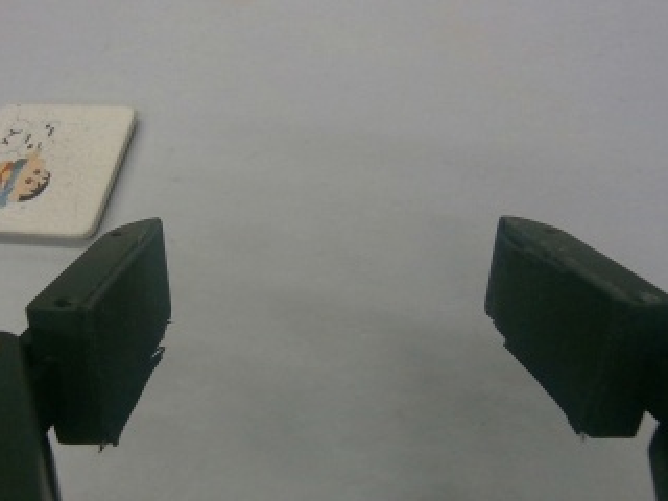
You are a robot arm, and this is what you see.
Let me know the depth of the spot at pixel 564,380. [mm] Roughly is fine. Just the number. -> 81
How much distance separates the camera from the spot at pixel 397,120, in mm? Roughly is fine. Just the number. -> 169
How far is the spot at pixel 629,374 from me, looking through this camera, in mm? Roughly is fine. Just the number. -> 73
